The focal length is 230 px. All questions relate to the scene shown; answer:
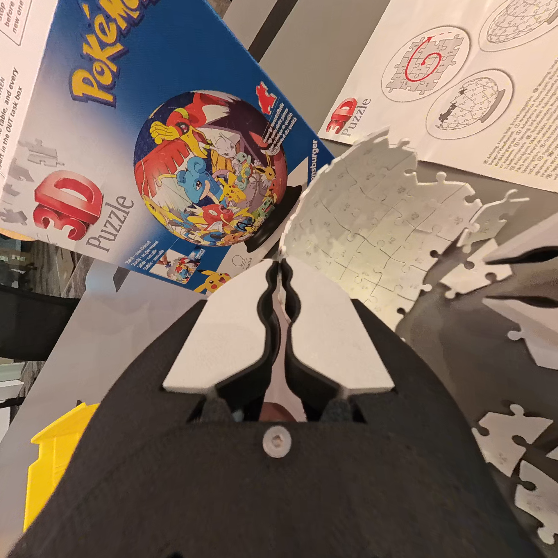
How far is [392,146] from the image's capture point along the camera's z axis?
136 mm

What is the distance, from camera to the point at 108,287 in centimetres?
53.6

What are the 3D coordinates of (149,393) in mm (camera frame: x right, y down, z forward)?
(-34, 30, 62)

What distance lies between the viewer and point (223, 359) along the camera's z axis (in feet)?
0.23

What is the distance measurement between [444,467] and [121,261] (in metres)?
0.24

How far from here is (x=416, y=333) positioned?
0.17 metres

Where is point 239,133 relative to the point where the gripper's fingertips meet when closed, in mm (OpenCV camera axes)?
(-30, -98, 32)

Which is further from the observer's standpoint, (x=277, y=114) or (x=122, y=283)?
(x=122, y=283)

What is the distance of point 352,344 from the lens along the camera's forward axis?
7.5 cm

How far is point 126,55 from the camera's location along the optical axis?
13.2 centimetres

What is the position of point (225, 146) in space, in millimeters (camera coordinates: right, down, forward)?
(-41, -100, 177)

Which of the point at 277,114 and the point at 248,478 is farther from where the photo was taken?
the point at 277,114

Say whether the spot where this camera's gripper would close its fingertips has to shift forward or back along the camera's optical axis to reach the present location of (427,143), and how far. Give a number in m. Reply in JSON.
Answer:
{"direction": "forward", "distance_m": 0.046}

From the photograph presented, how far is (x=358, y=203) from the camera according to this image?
0.17 metres

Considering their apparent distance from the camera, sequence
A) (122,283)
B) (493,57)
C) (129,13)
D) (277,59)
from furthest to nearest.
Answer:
(122,283) → (277,59) → (493,57) → (129,13)

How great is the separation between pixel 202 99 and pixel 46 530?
200 millimetres

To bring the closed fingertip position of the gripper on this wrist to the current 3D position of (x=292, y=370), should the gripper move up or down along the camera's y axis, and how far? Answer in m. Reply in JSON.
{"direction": "down", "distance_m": 0.038}

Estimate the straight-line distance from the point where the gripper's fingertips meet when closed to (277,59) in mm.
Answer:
330

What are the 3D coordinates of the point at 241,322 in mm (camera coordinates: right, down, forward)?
(-13, 16, 83)

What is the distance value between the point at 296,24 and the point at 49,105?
1.055ft

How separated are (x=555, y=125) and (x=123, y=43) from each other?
0.863 feet

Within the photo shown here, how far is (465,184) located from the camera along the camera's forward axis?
5.52 inches

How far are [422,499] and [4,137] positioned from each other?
34.8 centimetres

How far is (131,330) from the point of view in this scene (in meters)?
0.44

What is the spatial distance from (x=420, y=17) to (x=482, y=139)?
0.14 m

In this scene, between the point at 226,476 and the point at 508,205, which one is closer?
the point at 226,476

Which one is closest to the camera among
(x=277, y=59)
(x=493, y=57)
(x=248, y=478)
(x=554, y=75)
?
(x=248, y=478)
